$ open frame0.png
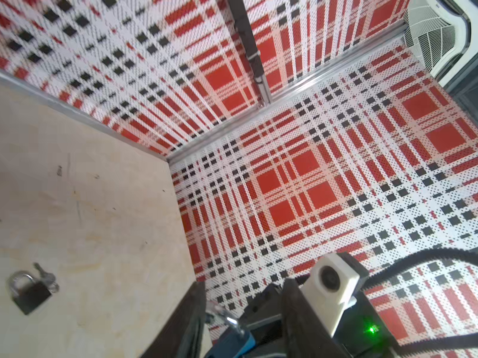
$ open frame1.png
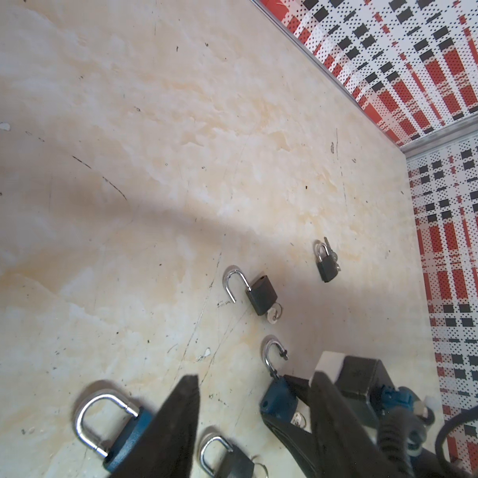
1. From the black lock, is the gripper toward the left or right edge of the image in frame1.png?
Left
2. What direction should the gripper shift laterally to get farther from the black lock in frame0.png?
Right
